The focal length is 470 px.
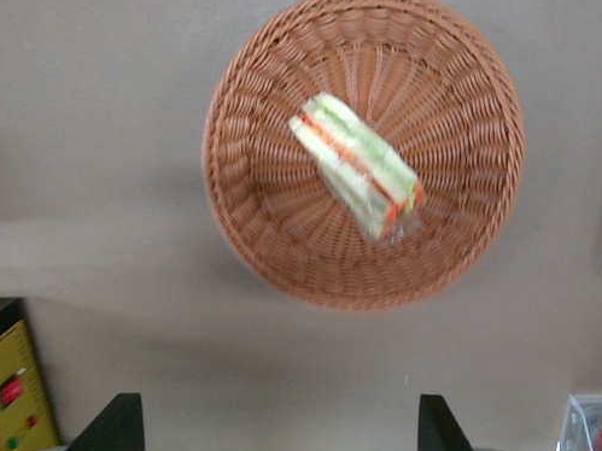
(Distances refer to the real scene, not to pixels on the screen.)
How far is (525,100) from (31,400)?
0.63 meters

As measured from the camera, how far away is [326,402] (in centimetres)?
56.6

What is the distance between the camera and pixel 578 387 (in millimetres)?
544

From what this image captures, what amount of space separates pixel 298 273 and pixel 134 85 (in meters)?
0.24

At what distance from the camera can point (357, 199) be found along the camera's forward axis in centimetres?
39.0

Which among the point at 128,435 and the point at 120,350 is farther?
the point at 120,350

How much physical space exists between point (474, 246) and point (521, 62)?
0.18 meters

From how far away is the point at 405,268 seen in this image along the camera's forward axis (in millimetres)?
480

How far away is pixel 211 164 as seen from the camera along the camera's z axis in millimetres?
432

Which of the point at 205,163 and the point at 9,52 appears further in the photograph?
the point at 9,52

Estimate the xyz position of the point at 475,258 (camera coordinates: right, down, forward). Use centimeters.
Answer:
(16.9, 3.2, 44.4)

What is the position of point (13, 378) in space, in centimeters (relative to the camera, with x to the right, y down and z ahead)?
(-31.3, 16.7, 51.1)

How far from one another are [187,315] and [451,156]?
338 millimetres

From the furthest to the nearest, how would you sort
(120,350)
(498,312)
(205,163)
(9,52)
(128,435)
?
(120,350), (498,312), (9,52), (205,163), (128,435)

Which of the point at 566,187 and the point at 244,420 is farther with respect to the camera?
the point at 244,420

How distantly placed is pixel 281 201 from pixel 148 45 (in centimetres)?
19.4

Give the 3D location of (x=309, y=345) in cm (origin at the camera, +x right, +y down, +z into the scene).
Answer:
(1.0, 14.1, 54.4)

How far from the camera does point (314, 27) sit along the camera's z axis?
409 mm

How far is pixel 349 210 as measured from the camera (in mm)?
483

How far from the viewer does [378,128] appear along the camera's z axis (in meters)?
0.46

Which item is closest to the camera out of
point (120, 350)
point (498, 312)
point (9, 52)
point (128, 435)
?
point (128, 435)

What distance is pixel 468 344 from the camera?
0.53 metres

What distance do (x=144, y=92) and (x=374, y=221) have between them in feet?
0.86
